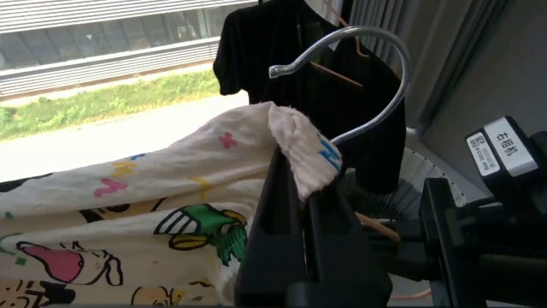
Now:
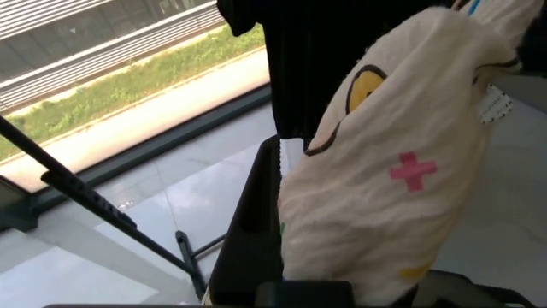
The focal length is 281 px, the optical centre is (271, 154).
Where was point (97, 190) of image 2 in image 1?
hidden
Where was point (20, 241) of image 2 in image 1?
out of view
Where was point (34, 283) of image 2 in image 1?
out of view
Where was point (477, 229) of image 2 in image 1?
out of view
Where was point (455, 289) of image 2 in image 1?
out of view
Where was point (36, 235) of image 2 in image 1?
out of view
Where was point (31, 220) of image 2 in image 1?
out of view
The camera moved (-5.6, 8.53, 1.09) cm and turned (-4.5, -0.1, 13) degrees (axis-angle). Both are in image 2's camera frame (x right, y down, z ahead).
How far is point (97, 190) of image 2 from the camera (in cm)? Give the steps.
In image 1: hidden, so can't triangulate
Depth by eye ≈ 112.3 cm
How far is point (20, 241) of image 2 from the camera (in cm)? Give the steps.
In image 1: out of view, so can't triangulate
Depth by eye ≈ 100.8 cm
